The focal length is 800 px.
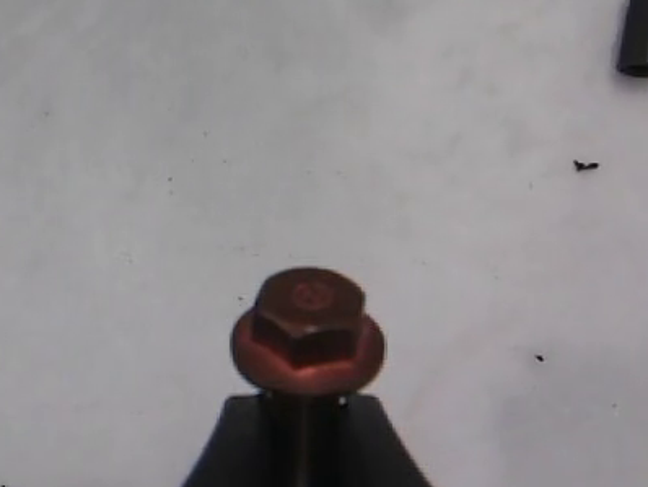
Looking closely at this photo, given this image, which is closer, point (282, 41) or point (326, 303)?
point (326, 303)

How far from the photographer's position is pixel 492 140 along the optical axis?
31.1cm

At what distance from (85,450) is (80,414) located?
0.52 inches

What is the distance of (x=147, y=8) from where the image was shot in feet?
0.99

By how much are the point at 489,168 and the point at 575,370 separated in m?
0.08

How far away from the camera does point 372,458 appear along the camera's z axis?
0.10 m

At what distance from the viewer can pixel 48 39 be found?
11.79 inches

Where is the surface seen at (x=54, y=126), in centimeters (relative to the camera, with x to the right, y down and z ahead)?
(-10.2, -4.5, 30.0)

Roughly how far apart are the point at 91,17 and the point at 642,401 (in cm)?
25.6

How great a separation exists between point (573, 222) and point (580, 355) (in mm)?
51

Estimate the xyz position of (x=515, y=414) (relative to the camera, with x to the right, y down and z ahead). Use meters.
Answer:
(0.072, 0.065, 0.310)

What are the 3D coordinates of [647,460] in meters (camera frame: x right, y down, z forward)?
(0.122, 0.082, 0.313)

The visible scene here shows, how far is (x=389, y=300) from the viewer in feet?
1.01

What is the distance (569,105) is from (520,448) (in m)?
0.13

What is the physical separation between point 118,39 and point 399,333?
0.510 feet

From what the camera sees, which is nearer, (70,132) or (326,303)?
(326,303)

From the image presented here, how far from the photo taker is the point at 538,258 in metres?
0.31

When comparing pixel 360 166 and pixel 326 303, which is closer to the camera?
pixel 326 303

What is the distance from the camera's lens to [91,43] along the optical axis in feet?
0.99

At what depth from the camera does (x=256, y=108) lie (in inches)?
11.99

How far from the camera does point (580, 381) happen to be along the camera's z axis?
31.2 cm
